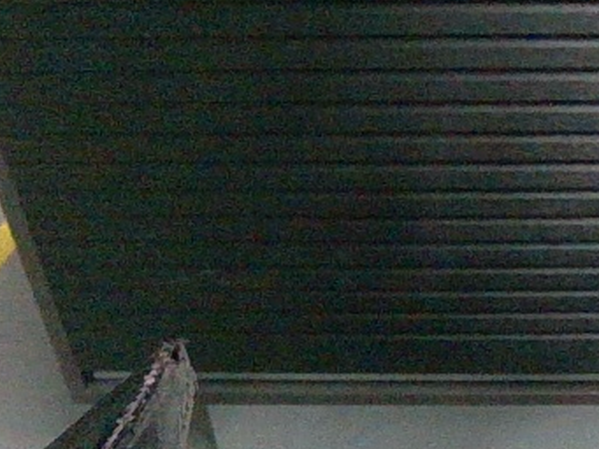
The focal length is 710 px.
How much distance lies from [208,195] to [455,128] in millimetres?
180

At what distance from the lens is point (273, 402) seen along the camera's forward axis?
656 mm

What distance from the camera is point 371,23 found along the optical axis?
43.1 cm

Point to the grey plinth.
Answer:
[534, 432]

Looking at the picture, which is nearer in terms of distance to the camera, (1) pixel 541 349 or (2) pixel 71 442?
(2) pixel 71 442

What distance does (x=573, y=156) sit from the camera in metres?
0.451

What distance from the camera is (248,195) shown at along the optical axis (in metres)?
0.505

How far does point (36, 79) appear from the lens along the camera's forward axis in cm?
49.0

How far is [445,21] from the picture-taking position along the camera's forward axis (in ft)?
1.386

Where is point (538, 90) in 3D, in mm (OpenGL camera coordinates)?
(153, 86, -434)

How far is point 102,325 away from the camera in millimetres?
613

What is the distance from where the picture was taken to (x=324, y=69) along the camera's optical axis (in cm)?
44.9

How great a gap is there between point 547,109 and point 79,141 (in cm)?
31.7

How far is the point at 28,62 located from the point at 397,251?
277 millimetres

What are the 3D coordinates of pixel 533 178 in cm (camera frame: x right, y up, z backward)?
(15.9, 3.2, -46.4)

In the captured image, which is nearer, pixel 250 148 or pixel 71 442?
pixel 71 442

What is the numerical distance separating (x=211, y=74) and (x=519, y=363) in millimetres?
341

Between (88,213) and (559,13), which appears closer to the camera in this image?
(559,13)
